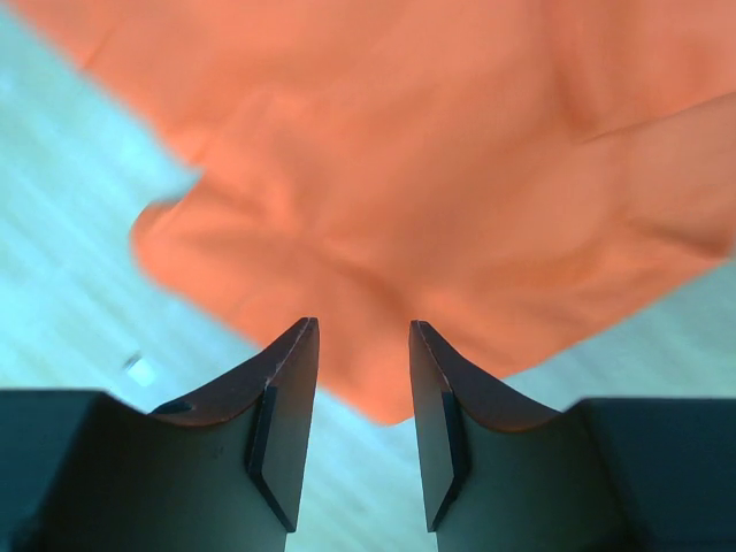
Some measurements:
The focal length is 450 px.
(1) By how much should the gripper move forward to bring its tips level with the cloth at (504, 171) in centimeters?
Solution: around 10.0cm
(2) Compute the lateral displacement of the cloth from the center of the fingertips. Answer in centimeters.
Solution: 6.9cm right
